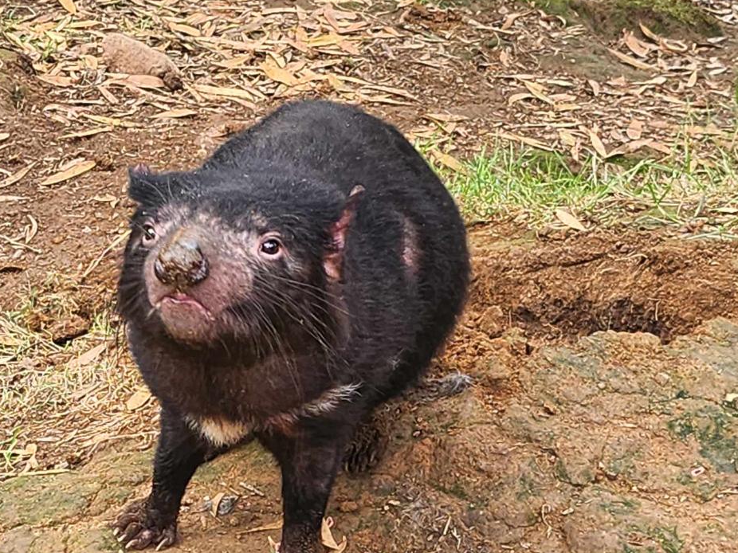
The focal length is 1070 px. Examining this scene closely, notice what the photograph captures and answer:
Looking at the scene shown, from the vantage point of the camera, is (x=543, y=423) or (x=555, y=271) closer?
(x=543, y=423)

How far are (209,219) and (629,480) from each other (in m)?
1.37

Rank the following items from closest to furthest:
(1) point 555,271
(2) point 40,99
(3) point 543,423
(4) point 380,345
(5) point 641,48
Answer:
(4) point 380,345 < (3) point 543,423 < (1) point 555,271 < (2) point 40,99 < (5) point 641,48

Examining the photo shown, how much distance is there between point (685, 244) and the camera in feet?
12.5

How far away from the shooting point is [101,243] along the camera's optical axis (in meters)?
4.33

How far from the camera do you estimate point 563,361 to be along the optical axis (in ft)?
10.5

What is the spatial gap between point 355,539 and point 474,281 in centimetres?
135

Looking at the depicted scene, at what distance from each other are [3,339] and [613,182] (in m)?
2.51

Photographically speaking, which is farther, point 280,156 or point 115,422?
point 115,422

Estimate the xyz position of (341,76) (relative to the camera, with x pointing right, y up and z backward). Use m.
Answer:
(-0.15, 1.09, -5.84)

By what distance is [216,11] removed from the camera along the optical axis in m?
6.28

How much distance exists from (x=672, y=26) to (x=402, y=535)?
5345 millimetres

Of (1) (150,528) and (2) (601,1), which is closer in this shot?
(1) (150,528)

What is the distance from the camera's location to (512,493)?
9.04 feet

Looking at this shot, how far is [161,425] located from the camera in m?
2.57

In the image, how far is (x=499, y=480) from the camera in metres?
2.79

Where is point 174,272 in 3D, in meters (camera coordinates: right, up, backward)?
(-0.36, 0.01, -1.96)

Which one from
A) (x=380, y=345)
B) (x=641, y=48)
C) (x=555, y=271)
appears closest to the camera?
(x=380, y=345)

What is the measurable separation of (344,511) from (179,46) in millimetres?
3765

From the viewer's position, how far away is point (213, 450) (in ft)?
8.63

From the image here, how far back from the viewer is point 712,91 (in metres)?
6.39

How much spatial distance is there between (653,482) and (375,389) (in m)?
0.79

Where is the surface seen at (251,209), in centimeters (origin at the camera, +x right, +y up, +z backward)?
(-23, 13, -213)
